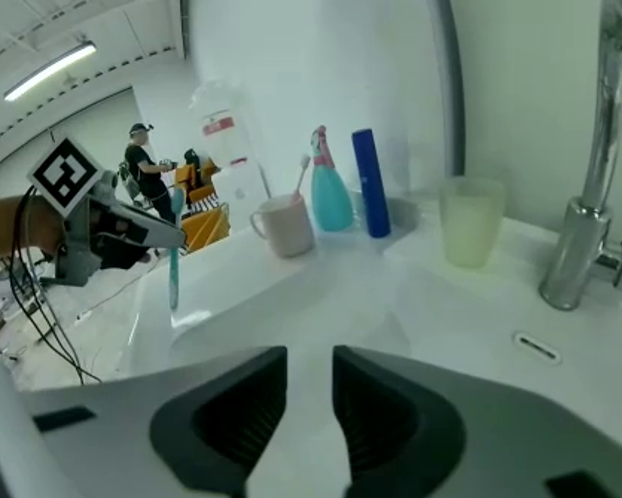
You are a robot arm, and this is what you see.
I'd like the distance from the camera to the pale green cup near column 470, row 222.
21.7 centimetres
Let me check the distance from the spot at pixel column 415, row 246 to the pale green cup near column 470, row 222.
10.5 centimetres
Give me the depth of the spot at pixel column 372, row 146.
31.1 centimetres
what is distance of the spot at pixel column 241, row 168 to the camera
122.8 centimetres
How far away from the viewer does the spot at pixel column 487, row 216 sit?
20.6 centimetres
